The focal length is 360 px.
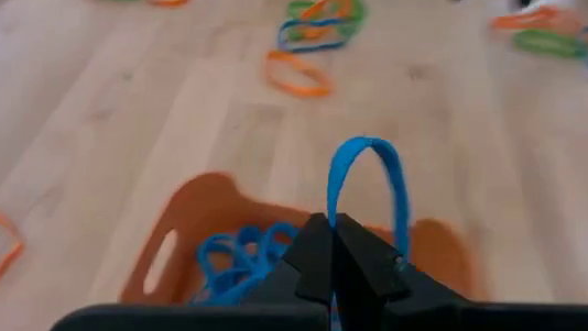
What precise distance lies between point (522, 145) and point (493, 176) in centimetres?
4.7

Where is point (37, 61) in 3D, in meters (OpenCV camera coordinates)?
(-0.239, -0.097, 0.332)

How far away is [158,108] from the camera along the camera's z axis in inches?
11.84

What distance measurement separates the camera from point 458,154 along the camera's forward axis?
0.28m

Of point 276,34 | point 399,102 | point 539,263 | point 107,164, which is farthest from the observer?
point 276,34

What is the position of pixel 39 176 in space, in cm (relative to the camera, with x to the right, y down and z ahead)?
(-18.5, 0.8, 25.7)

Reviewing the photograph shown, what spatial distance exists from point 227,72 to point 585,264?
0.31 metres

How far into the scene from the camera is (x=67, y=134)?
0.28 metres

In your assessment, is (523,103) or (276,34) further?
(276,34)

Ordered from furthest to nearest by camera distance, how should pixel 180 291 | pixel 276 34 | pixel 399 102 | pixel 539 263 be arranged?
pixel 276 34 → pixel 399 102 → pixel 539 263 → pixel 180 291

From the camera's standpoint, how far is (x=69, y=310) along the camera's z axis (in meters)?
0.20

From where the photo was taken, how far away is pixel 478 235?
23.9 centimetres

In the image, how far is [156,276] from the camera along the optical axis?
178 mm

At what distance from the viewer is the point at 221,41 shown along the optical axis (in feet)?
1.17

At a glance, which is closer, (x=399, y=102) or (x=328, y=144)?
(x=328, y=144)

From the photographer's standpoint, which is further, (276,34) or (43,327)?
(276,34)

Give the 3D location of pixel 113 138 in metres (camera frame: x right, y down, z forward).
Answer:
(-0.142, -0.022, 0.281)

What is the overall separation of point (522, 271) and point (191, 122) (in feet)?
0.86

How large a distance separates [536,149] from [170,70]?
0.32 meters

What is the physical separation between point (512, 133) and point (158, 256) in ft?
0.94

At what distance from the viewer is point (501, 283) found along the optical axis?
0.22 meters

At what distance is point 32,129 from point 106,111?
0.06m

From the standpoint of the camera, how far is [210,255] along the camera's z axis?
0.21 meters
